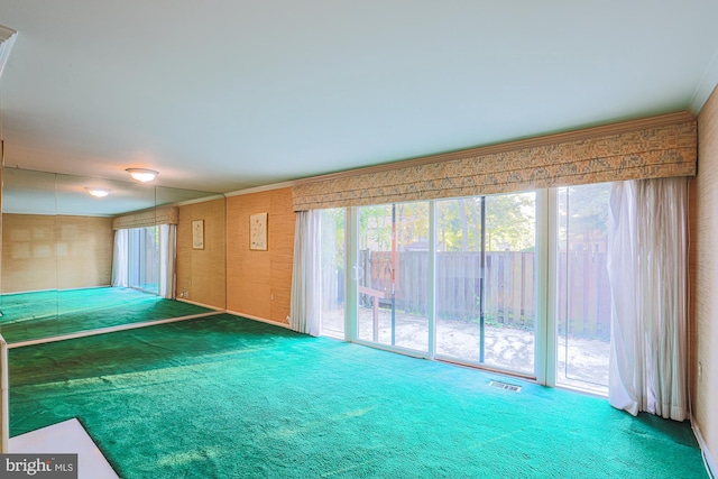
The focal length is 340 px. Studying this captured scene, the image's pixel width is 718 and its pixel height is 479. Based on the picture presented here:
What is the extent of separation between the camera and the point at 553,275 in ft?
11.0

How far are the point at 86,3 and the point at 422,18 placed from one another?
1448 mm

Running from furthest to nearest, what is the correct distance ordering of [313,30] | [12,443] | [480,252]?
[480,252], [12,443], [313,30]

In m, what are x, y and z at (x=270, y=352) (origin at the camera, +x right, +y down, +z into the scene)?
(-1.14, 1.46, 4.35)

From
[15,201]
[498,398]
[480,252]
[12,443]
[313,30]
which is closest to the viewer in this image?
[313,30]

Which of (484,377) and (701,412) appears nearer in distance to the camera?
(701,412)

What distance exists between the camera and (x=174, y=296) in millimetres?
6656

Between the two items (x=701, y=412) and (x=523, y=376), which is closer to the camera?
(x=701, y=412)

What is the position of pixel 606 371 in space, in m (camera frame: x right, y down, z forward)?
(2.35, 1.26, 3.21)

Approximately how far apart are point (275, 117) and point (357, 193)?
199 centimetres

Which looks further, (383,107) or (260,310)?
(260,310)

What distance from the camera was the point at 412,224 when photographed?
4.39m

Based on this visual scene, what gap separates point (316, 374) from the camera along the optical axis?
3.66 meters

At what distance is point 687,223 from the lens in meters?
2.66

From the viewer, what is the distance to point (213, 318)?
6.36 m

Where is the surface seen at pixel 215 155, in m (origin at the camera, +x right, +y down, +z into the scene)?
(-1.68, -0.99, 3.95)

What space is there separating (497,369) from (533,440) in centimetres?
132

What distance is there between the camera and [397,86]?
2.22 metres

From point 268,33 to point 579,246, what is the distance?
3251mm

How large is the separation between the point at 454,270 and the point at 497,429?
6.00 ft

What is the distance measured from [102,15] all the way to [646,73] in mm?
2919

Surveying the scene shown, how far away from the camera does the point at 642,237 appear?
279 cm

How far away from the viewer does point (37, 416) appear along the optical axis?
2709 mm
